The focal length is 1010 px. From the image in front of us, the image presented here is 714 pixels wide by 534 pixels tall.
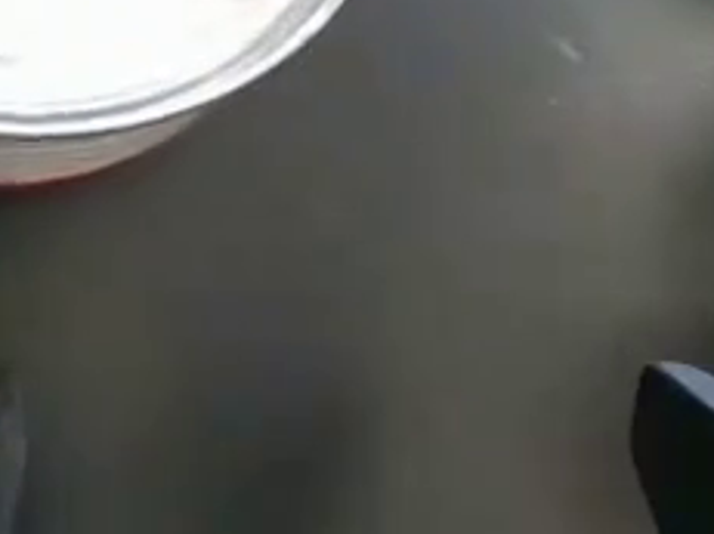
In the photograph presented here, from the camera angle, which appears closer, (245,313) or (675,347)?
(245,313)

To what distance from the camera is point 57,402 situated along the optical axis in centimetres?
12.3

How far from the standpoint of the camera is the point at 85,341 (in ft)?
0.414

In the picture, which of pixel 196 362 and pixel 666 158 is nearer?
pixel 196 362

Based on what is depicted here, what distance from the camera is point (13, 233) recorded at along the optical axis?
12.4cm

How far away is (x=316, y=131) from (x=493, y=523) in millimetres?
62

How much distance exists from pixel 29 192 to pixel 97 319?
1.8 centimetres

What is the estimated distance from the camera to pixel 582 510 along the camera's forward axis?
6.15 inches

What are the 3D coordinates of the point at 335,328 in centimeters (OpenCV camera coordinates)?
(-0.3, 0.9, 14.2)

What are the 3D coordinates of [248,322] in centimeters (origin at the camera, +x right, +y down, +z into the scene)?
(-1.5, 0.8, 13.6)

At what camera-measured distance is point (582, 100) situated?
0.549 feet

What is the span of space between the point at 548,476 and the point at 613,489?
0.47 inches

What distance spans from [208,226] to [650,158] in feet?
0.258

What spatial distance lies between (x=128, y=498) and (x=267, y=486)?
0.019 m

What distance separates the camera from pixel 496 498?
0.491 feet

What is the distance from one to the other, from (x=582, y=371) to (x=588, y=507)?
0.067 ft

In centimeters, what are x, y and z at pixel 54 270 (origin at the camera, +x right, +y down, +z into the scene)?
(-3.9, 0.0, 12.6)

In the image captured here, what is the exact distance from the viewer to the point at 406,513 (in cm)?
14.3

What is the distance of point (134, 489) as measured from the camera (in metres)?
0.126

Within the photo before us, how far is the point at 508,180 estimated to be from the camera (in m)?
0.159
